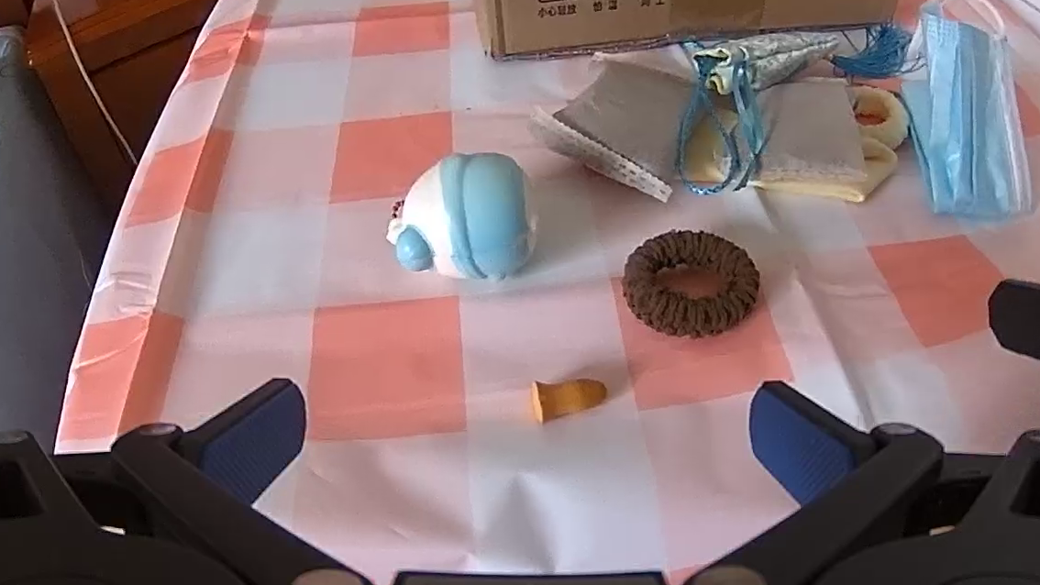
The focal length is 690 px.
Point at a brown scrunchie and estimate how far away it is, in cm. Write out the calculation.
Pixel: (676, 314)
Opposite edges: (623, 279), (757, 288)
Size in pixels = sqrt((757 - 623)^2 + (288 - 279)^2) = 134 px
Actual size: about 4.8 cm
Distance from the camera = focal length * actual size / size in pixels = 690 * 4.8 / 134 = 24.7 cm
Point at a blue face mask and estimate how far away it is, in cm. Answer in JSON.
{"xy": [961, 106], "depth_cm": 24.9}
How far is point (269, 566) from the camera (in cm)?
6.2
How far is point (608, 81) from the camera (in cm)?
29.8
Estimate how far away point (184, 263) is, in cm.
26.4
